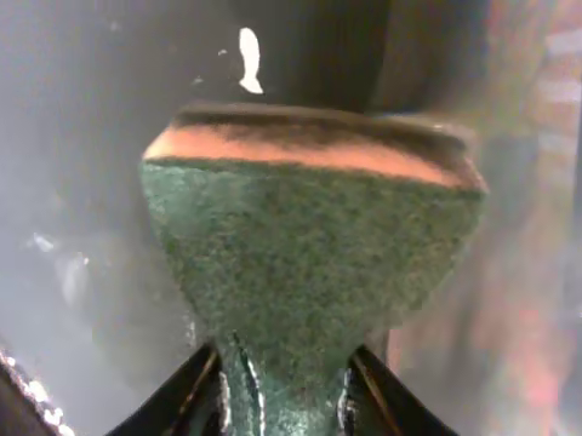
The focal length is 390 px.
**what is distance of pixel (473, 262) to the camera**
91 millimeters.

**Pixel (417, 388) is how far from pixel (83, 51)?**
116 millimeters.

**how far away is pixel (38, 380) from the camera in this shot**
115 millimeters.

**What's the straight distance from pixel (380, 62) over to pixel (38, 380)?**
127 millimeters.

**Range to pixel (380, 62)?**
72 millimeters.

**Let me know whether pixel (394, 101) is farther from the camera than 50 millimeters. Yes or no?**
Yes.

